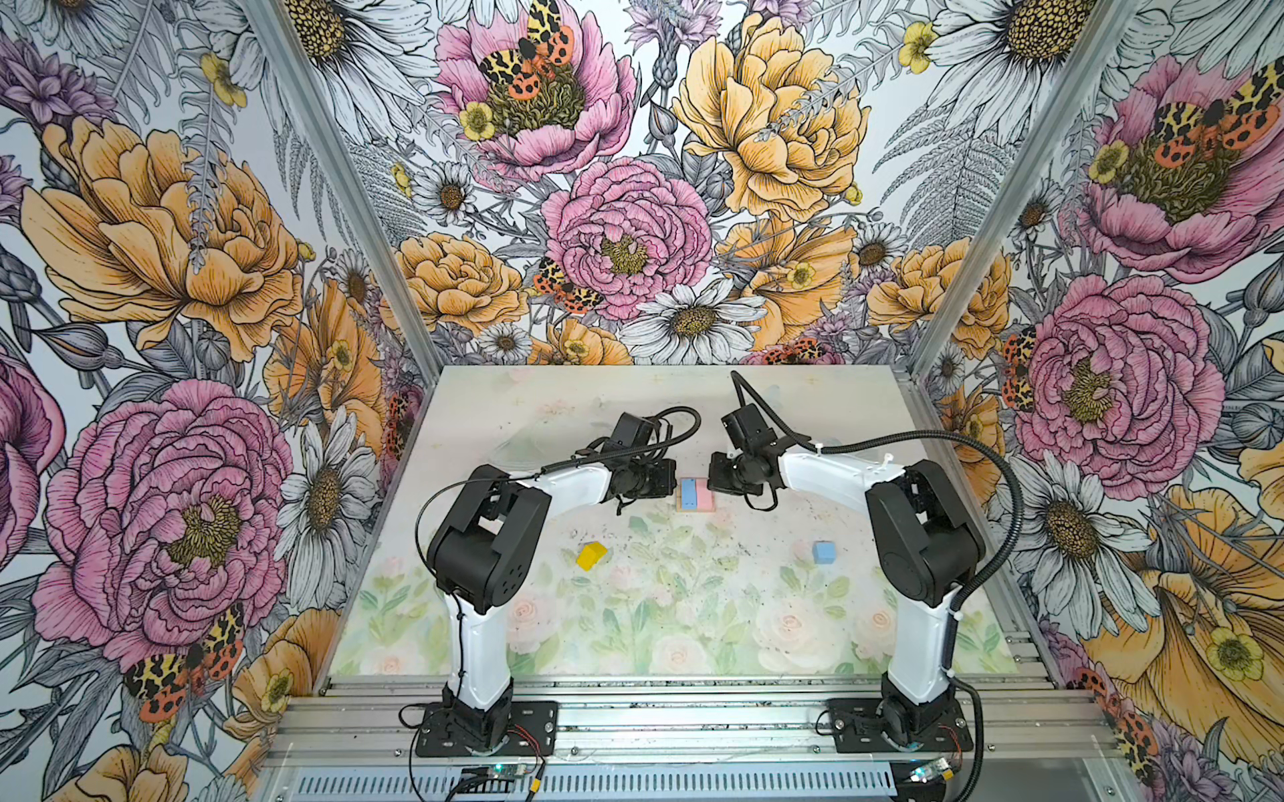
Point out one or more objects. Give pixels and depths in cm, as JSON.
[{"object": "yellow wood block", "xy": [594, 552], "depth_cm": 91.9}, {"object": "aluminium rail frame", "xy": [655, 720], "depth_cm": 77.5}, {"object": "vented metal grille", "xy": [302, 783], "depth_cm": 71.0}]
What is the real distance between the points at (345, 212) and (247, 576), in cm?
62.1
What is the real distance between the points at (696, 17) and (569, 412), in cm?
74.7
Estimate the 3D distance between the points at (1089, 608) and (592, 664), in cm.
78.7
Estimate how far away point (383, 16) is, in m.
0.739
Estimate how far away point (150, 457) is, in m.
0.562
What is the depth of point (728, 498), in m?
1.007
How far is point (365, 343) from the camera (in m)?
0.978
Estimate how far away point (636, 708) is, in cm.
78.7
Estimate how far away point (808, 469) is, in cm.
67.5
